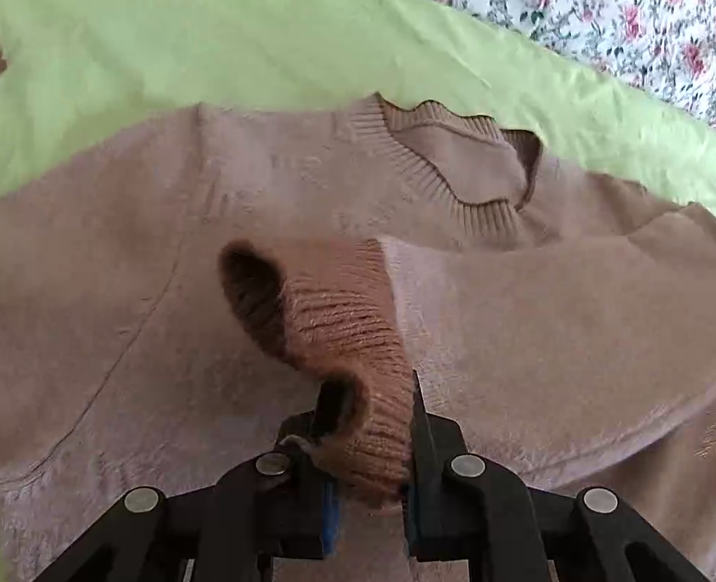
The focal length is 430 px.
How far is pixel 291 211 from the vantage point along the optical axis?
0.660 ft

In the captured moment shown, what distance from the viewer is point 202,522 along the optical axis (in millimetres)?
68

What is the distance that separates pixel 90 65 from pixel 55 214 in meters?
0.130

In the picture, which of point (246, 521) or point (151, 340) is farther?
point (151, 340)

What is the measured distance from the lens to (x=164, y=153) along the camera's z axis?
0.191 metres

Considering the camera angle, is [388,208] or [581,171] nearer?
[388,208]

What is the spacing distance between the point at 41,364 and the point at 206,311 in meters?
0.072

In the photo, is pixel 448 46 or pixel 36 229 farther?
pixel 448 46

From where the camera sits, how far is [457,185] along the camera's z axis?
259 millimetres

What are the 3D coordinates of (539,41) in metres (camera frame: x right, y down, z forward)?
(0.206, -0.281, 0.402)

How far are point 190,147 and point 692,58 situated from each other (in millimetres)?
674

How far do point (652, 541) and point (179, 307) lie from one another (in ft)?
0.544

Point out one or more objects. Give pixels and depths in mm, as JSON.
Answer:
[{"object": "beige sweater", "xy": [48, 304], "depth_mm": 143}]

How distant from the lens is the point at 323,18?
1.016ft

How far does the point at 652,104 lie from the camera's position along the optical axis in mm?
438

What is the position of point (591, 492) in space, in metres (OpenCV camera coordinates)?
(0.043, 0.038, 0.066)

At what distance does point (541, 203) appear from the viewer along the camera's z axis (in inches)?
11.07

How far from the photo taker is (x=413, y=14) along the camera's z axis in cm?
34.0
